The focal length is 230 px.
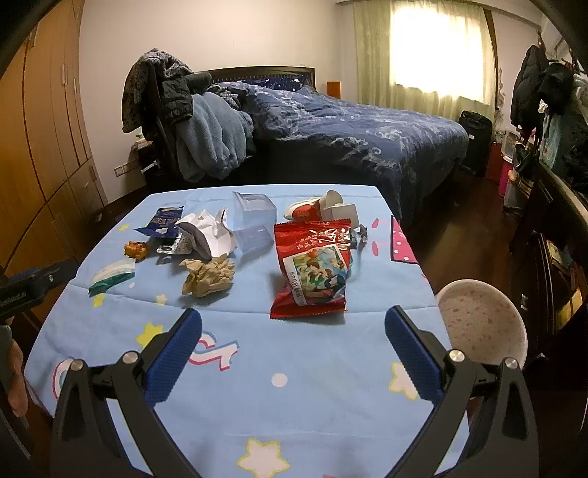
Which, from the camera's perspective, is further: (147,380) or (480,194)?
(480,194)

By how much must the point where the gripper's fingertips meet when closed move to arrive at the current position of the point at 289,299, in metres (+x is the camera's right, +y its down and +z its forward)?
(-0.007, 0.016, 0.086)

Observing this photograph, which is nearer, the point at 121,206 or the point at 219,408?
the point at 219,408

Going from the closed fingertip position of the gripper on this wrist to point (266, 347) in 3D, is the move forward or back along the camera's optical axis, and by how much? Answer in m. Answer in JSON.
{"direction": "forward", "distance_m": 0.062}

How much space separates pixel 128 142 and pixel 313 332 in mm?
2291

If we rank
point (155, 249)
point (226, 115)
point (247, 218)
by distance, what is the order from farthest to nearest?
point (226, 115), point (155, 249), point (247, 218)

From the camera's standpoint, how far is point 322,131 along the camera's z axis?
0.71 m

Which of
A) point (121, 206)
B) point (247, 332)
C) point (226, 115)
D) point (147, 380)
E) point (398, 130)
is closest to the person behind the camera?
point (147, 380)

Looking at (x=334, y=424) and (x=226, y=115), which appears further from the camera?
(x=226, y=115)

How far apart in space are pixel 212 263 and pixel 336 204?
18.1 centimetres

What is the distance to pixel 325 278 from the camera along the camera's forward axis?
210 mm

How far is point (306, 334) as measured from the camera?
201mm

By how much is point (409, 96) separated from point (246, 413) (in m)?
3.49

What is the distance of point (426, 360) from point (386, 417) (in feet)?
0.38

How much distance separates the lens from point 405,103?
245.0cm

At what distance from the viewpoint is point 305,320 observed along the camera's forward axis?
0.21 m

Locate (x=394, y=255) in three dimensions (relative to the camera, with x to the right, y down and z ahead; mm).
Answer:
(133, 14, 281)

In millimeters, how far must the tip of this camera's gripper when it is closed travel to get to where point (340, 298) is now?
89

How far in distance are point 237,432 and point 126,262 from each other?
0.934ft

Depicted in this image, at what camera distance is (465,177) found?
1.89 meters

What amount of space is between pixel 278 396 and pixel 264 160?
0.94 meters

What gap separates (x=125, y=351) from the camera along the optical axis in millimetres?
175

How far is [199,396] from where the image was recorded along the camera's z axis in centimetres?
15.0

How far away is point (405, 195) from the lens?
67.3 cm

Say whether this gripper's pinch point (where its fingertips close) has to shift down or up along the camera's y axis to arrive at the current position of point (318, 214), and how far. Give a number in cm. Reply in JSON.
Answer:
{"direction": "up", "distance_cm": 7.9}

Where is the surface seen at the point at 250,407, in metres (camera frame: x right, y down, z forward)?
(-0.036, 0.132, 0.145)

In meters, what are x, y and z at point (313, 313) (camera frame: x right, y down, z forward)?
(0.018, 0.066, 0.208)
